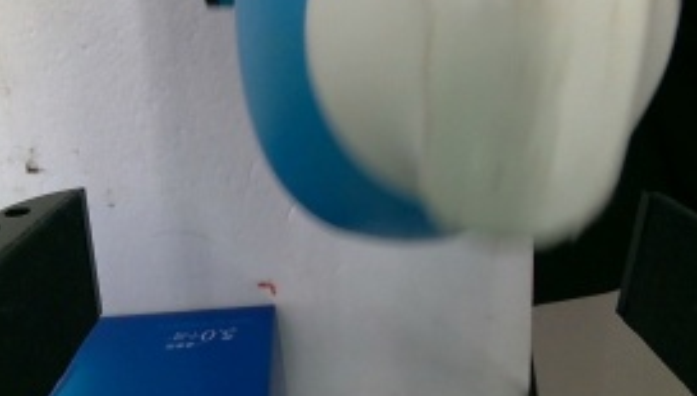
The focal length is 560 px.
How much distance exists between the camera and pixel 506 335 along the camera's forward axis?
0.322 m

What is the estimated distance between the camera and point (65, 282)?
82 millimetres

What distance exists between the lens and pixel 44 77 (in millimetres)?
258

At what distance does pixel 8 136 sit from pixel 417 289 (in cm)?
22.7

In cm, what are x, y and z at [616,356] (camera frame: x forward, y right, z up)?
(108.2, 50.4, -30.0)

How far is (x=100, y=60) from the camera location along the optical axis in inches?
10.17

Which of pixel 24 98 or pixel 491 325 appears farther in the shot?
pixel 491 325

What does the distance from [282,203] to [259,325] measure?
2.50 inches

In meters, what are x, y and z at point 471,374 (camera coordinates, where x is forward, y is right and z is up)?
(0.327, 0.070, -0.102)

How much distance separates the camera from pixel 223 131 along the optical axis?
274 millimetres

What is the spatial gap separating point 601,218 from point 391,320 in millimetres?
162

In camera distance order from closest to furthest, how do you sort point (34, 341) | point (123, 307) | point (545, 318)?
point (34, 341)
point (123, 307)
point (545, 318)

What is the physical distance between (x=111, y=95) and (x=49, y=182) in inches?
2.22

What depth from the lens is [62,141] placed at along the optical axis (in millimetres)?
267

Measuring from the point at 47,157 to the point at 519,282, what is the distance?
0.259 m

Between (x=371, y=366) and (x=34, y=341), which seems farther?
(x=371, y=366)

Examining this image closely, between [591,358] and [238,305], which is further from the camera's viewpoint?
[591,358]

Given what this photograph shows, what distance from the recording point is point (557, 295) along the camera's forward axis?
0.417 m

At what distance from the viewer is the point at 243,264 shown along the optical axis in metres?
0.295

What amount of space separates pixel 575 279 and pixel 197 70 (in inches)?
11.67

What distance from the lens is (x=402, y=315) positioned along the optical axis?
31.2cm

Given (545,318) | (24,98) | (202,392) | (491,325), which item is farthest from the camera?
(545,318)

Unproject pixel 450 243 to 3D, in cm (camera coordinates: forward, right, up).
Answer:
(30.2, 5.4, -2.5)
